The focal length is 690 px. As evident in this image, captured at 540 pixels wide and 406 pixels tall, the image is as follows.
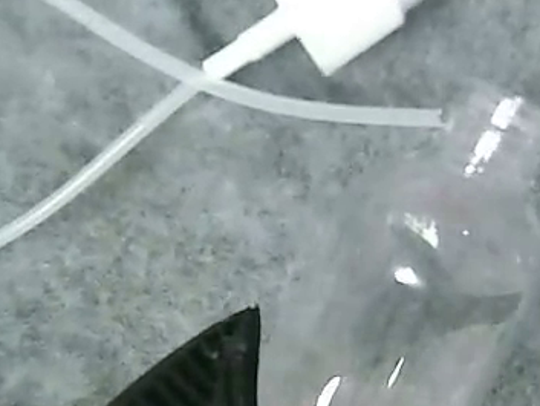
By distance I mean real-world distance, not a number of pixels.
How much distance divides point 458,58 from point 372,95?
18 millimetres

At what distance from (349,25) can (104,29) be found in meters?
0.049

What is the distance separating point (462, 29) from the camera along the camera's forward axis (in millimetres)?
133

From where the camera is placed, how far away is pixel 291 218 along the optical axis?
0.150m

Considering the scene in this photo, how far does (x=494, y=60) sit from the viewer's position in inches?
5.33

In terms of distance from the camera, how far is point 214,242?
0.153 meters

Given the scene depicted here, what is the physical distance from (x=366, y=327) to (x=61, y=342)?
0.232 feet

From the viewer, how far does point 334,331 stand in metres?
0.160

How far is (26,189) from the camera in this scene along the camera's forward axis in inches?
5.92

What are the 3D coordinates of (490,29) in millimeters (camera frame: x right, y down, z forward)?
(43, -34, 133)

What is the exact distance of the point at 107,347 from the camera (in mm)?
164

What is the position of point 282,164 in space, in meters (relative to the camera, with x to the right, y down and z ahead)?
(0.003, -0.008, 0.145)

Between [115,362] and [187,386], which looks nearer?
[187,386]

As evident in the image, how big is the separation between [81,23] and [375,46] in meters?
0.057

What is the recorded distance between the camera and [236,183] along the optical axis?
0.147 metres

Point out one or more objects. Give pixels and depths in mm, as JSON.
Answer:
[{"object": "uncapped bottle", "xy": [474, 224], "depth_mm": 148}]
